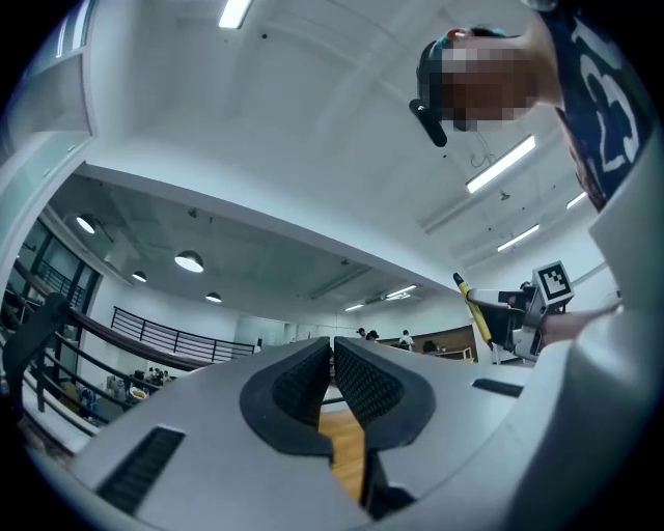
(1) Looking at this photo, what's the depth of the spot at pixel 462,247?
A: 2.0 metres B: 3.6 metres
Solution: B
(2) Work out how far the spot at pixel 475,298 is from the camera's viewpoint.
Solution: 0.2 metres.
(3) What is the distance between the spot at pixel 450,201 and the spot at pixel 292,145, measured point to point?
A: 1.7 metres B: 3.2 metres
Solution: B
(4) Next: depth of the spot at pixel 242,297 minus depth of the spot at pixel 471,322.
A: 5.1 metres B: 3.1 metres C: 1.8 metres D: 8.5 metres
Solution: C
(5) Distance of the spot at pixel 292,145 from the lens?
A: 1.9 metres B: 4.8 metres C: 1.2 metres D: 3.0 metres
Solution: A
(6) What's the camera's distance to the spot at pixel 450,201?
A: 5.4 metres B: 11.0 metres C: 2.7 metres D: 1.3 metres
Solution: C
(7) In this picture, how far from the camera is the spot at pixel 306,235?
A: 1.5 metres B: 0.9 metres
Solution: A
